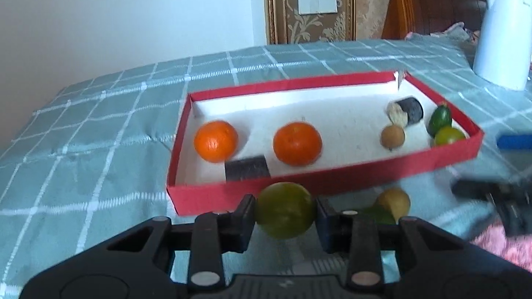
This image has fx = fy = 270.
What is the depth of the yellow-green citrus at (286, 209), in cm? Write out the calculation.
Actual size ≈ 2.9 cm
Edges: (286, 182), (286, 239)
Apparent size = 239 - 182 = 57 px
Distance = focal length × actual size / apparent size = 270 × 2.9 / 57 = 13.7 cm
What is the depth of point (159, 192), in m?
0.233
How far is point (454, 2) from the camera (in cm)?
132.8
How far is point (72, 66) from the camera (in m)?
0.658
